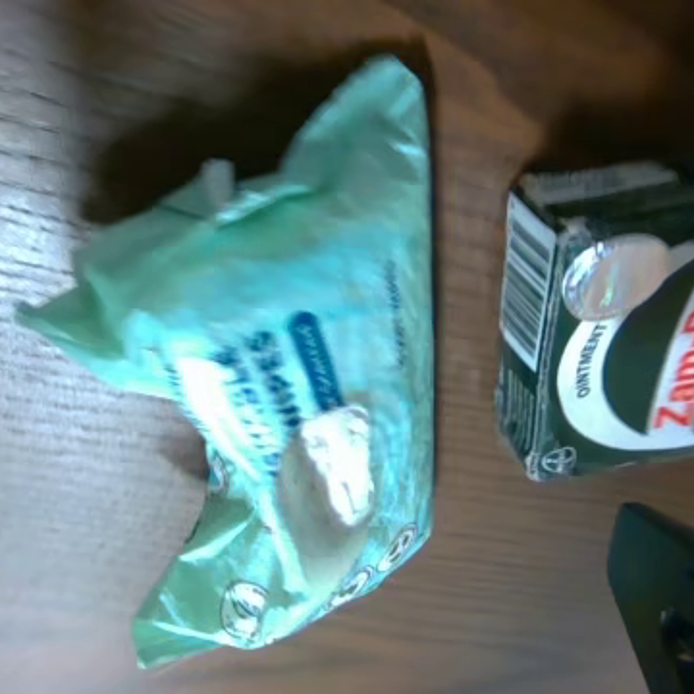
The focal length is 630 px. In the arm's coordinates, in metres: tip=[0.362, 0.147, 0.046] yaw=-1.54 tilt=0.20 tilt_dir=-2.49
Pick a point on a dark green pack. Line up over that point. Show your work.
Dark green pack: at (689, 376)
Spot straight below the gripper: (258, 490)
Error right in the picture: about 0.086 m
Error up in the picture: about 0.008 m
Picture right, in the arm's axes = (cos(yaw), sin(yaw)) = (cos(-1.54), sin(-1.54)) = (0.031, -1.000)
Picture up, in the arm's axes = (-sin(yaw), cos(yaw)) = (1.000, 0.031)
Move = error right * picture right + error up * picture up = 0.086 * (0.031, -1.000) + 0.008 * (1.000, 0.031) = (0.011, -0.086) m
New position = tip + move = (0.362, 0.147) + (0.011, -0.086) = (0.373, 0.061) m
Distance to move = sqrt(0.011^2 + (-0.086)^2) = 0.087 m
Lined up before the move (within 0.02 m)? 0.087 >= 0.02, so no
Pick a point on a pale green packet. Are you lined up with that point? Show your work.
Pale green packet: at (247, 307)
Spot straight below the gripper: (258, 490)
Error right in the picture: about -0.001 m
Error up in the picture: about 0.034 m
Picture right, in the arm's axes = (cos(yaw), sin(yaw)) = (cos(-1.54), sin(-1.54)) = (0.031, -1.000)
Picture up, in the arm's axes = (-sin(yaw), cos(yaw)) = (1.000, 0.031)
Move = error right * picture right + error up * picture up = -0.001 * (0.031, -1.000) + 0.034 * (1.000, 0.031) = (0.034, 0.002) m
New position = tip + move = (0.362, 0.147) + (0.034, 0.002) = (0.396, 0.149) m
Distance to move = sqrt(0.034^2 + 0.002^2) = 0.034 m
Lined up (within 0.02 m)? 0.034 >= 0.02, so no
